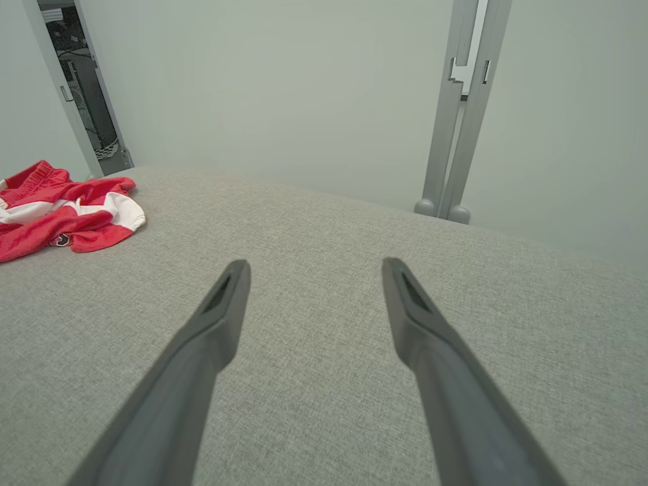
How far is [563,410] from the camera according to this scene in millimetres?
197

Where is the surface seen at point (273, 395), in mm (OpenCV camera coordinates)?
(-31, 95, 204)

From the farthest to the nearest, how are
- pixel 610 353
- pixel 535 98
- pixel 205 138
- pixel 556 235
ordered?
pixel 205 138
pixel 556 235
pixel 535 98
pixel 610 353

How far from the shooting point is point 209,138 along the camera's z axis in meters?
0.884

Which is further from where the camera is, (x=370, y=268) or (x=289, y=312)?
(x=370, y=268)

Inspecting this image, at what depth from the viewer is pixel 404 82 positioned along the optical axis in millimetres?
609

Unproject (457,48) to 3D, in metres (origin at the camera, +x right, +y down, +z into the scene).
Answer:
(0.218, -0.319, 0.549)

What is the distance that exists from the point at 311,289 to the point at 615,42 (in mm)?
551

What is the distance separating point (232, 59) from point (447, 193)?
55.5 cm

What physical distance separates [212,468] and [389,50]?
0.649m

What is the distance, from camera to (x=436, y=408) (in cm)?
7.0

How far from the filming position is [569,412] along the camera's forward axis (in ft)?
0.644

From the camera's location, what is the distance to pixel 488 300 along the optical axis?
0.273 metres

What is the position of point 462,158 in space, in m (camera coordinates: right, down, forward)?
(0.259, -0.157, 0.634)

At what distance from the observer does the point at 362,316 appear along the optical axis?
0.254 meters

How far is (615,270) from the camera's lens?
0.317 meters

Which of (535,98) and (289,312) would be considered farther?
(535,98)

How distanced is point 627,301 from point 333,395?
0.841 ft

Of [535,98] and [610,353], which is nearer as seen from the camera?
[610,353]

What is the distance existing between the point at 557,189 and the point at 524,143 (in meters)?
0.100

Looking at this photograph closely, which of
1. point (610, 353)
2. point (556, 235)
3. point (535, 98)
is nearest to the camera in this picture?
point (610, 353)

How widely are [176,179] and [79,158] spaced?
19.87 inches

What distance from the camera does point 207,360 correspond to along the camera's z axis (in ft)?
0.245
